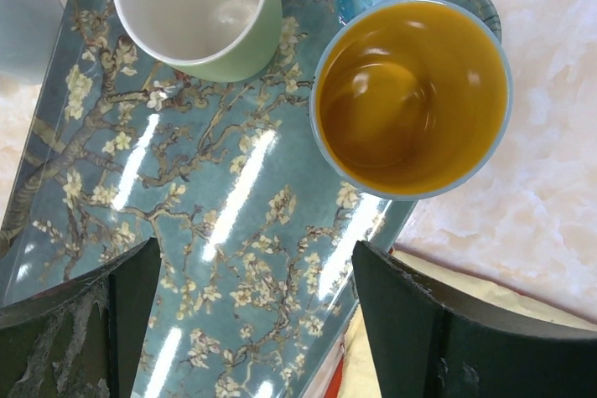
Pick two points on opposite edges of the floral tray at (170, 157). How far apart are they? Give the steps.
True size ≈ 31.3 cm
Opposite edges: (29, 136), (392, 243)
Apparent size = √((392 - 29)² + (243 - 136)²) = 378 px
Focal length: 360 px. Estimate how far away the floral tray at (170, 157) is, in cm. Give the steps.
Depth = focal length × true size / apparent size = 360 × 31.3 / 378 = 29.8 cm
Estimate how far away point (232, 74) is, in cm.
22.2
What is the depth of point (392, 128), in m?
0.261
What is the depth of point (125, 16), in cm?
18.4
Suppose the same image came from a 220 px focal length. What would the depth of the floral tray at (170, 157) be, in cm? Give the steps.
Depth = focal length × true size / apparent size = 220 × 31.3 / 378 = 18.2 cm
